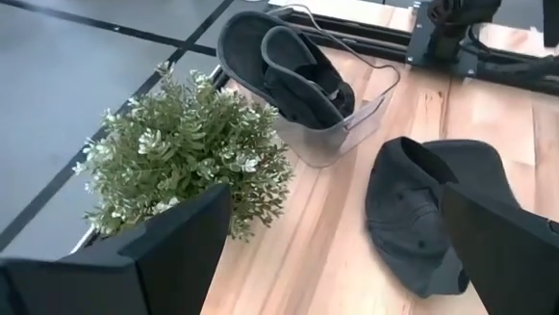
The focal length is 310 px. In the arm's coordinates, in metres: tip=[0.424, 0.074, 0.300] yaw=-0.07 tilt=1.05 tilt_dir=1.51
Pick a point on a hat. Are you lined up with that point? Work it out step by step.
Hat: at (416, 167)
Where the gripper would land if lowered straight down: below the image
Offset right in the image ≈ 0.124 m
Offset up in the image ≈ 0.183 m
Image right, in the arm's axes = (cos(yaw), sin(yaw)) = (cos(-0.07), sin(-0.07)) = (0.998, -0.070)
Image up, in the arm's axes = (-sin(yaw), cos(yaw)) = (0.070, 0.998)
Move = offset right × image right + offset up × image up = 0.124 × (0.998, -0.070) + 0.183 × (0.070, 0.998) = (0.137, 0.174) m
New position = tip + move = (0.424, 0.074) + (0.137, 0.174) = (0.561, 0.248) m
Length of the move = √(0.137² + 0.174²) = 0.221 m
Lined up (within 0.02 m)? 0.221 ≥ 0.02, so no
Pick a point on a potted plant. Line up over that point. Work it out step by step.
Potted plant: at (190, 140)
Where the gripper would land if lowered straight down: below the image
Offset right in the image ≈ -0.113 m
Offset up in the image ≈ 0.115 m
Image right, in the arm's axes = (cos(yaw), sin(yaw)) = (cos(-0.07), sin(-0.07)) = (0.998, -0.070)
Image up, in the arm's axes = (-sin(yaw), cos(yaw)) = (0.070, 0.998)
Move = offset right × image right + offset up × image up = -0.113 × (0.998, -0.070) + 0.115 × (0.070, 0.998) = (-0.105, 0.123) m
New position = tip + move = (0.424, 0.074) + (-0.105, 0.123) = (0.319, 0.197) m
Length of the move = √((-0.105)² + 0.123²) = 0.162 m
Lined up already (within 0.02 m)? 0.162 ≥ 0.02, so no
